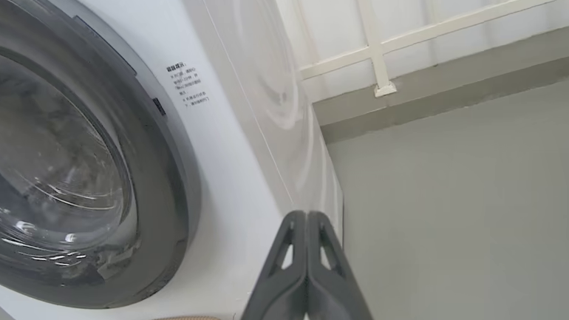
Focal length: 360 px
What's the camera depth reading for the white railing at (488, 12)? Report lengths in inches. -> 41.7 inches
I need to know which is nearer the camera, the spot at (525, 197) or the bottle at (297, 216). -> not in the image
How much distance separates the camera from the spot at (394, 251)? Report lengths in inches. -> 27.7 inches
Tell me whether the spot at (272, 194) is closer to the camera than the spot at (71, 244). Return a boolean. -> true
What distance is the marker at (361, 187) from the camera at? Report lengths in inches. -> can't see any marker
